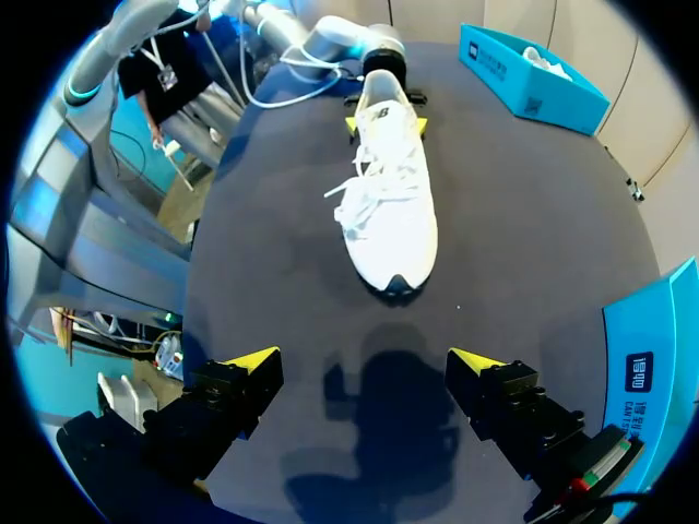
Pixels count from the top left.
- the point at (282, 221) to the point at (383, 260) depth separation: 9.9 centimeters.
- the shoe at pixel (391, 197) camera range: 20.0 centimeters.
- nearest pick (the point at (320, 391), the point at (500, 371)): The point at (500, 371).
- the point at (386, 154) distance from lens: 20.8 centimeters.
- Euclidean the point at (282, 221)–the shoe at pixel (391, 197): 17.5 centimeters.
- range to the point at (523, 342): 21.0 centimeters.
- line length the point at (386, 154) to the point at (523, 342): 25.7 centimeters.
